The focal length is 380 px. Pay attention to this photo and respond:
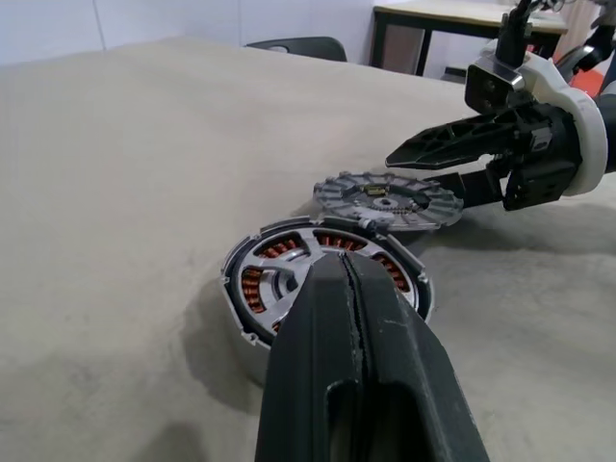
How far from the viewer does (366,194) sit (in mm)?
243

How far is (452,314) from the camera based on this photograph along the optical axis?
0.620ft

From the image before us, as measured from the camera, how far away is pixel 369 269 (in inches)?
3.25

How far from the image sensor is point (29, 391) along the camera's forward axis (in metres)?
0.140

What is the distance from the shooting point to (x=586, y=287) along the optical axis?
21.3cm

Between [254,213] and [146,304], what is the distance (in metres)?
0.096

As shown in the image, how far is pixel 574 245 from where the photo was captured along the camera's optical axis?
0.805 ft

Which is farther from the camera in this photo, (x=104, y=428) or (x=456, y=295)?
(x=456, y=295)

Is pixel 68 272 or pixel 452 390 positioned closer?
pixel 452 390

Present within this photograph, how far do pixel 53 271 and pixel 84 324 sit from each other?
0.158 feet

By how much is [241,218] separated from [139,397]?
0.428 feet

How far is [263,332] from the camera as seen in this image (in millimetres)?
148

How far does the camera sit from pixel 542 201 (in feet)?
0.757

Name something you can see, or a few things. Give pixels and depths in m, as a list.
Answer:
- spoked rotor [310,243]: 0.187 m

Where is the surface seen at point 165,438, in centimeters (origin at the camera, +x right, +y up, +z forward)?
(-5.1, -7.1, 13.0)

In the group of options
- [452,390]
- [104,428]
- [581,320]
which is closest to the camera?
[452,390]

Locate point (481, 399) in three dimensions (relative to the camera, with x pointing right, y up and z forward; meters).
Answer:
(0.068, -0.066, 0.149)
